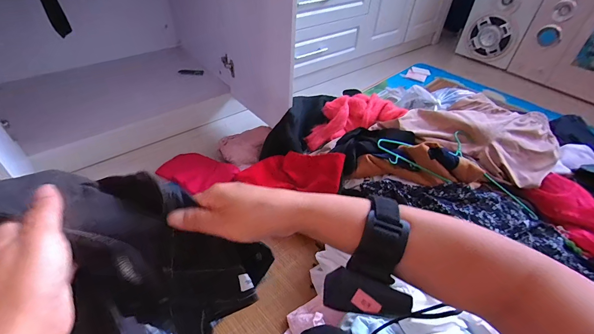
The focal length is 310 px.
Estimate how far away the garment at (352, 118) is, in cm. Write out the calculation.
Endpoints: (308, 149), (408, 110)
Physical span ≈ 35.9 cm
Apparent span = √((408 − 308)² + (149 − 110)²) = 107 px
Depth = focal length × physical span ÷ apparent span = 310 × 35.9 ÷ 107 = 104.0 cm
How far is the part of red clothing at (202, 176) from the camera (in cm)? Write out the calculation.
Endpoints: (155, 173), (240, 170)
Physical span ≈ 25.4 cm
Apparent span = √((240 − 155)² + (173 − 170)²) = 85 px
Depth = focal length × physical span ÷ apparent span = 310 × 25.4 ÷ 85 = 92.6 cm
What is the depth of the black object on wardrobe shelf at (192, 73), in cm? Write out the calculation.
Endpoints: (177, 72), (204, 73)
Physical span ≈ 11.1 cm
Apparent span = √((204 − 177)² + (73 − 72)²) = 27 px
Depth = focal length × physical span ÷ apparent span = 310 × 11.1 ÷ 27 = 127.4 cm
